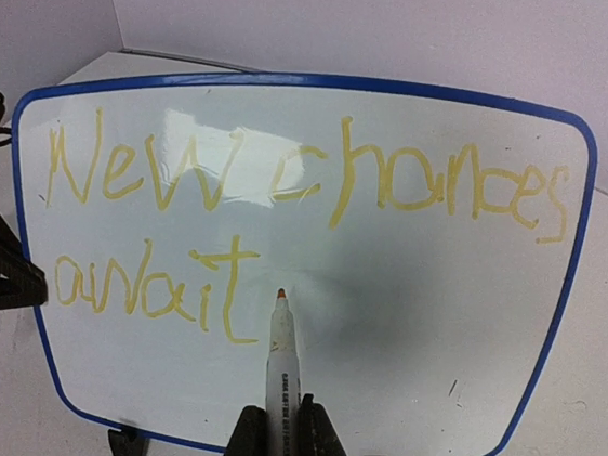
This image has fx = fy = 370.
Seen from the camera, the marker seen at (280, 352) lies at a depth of 11.0 cm.
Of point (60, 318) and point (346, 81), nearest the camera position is point (346, 81).
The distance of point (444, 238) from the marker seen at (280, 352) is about 8.9 cm.
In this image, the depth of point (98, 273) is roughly 17.0 cm.
